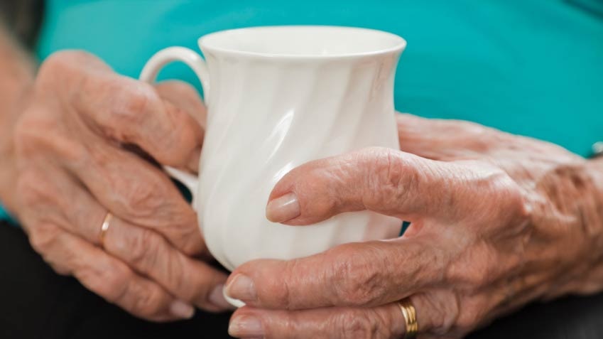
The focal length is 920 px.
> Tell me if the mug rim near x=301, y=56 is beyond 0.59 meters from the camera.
Nope.
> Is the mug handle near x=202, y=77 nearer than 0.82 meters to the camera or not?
Yep.
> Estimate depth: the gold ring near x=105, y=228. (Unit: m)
0.402 meters.
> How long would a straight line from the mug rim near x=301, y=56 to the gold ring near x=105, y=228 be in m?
0.137 meters.
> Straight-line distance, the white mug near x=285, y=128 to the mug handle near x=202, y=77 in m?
0.057 meters.
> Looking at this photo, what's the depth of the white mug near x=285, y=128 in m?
0.331 meters.
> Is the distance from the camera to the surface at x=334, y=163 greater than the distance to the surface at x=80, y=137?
Nope.
